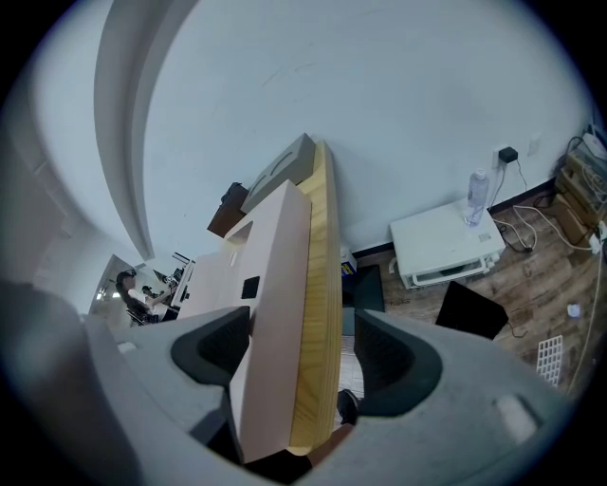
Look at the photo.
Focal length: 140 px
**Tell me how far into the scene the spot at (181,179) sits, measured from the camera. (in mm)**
The depth is 554 mm.

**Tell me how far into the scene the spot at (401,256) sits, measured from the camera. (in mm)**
The depth is 519 mm.

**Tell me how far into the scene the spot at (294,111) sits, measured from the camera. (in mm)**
The depth is 325 mm.

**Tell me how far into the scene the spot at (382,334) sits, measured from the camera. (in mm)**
The depth is 55 mm.

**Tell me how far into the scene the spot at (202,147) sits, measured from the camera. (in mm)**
The depth is 425 mm.

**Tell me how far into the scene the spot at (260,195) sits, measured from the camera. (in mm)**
The depth is 356 mm.

